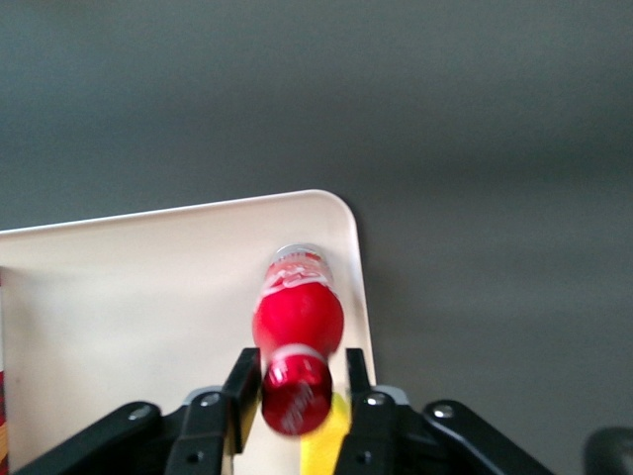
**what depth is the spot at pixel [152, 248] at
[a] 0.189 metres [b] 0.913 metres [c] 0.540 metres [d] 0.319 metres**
d

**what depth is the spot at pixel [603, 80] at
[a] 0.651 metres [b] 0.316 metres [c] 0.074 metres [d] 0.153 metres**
b

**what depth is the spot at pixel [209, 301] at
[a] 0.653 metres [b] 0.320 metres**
b

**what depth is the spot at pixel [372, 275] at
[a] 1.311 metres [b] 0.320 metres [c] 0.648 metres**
b

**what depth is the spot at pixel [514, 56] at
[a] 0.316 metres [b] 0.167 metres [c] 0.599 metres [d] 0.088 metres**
a

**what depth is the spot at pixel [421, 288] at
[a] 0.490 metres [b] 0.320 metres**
b

